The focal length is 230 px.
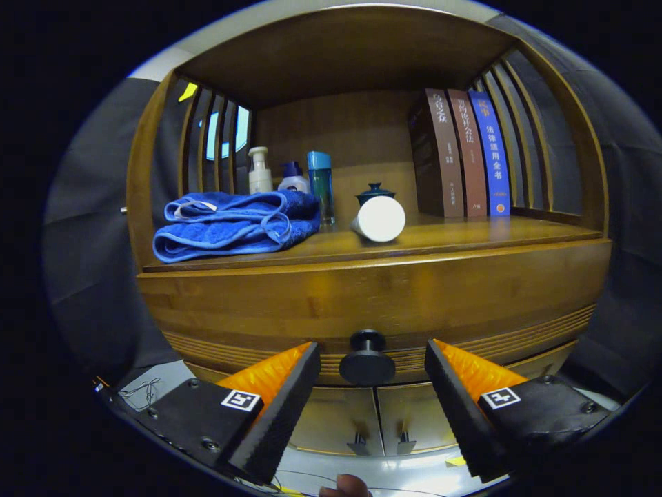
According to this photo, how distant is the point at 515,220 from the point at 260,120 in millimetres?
609

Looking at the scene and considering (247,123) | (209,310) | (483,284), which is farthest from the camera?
(247,123)

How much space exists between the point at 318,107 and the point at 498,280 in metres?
0.550

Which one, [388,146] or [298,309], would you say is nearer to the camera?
[298,309]

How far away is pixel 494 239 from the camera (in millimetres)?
143

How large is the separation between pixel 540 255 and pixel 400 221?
0.399ft

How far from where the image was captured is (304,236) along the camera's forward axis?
0.791ft

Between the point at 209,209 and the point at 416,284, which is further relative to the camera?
the point at 209,209

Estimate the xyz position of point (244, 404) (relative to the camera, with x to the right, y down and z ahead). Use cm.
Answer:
(-3.8, 6.7, 6.2)

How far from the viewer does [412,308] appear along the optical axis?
5.73 inches

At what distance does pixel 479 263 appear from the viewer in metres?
0.132

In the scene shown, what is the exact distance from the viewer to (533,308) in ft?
0.421

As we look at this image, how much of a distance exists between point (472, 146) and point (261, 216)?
0.321m

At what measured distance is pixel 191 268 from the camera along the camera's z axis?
0.186 meters

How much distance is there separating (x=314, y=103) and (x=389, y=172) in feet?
0.935

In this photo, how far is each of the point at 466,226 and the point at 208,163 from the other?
42.4cm

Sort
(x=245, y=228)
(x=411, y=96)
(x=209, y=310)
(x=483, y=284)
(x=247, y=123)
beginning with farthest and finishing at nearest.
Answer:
(x=247, y=123)
(x=411, y=96)
(x=245, y=228)
(x=209, y=310)
(x=483, y=284)

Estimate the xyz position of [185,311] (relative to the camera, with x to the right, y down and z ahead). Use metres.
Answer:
(-0.150, 0.068, 0.184)

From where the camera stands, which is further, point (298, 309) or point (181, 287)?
point (181, 287)

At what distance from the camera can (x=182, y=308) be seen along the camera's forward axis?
18.4cm

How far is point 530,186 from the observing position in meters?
0.230

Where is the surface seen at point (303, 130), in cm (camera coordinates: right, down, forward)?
(-8.0, -31.9, 46.9)

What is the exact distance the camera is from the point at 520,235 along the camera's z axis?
0.485 ft
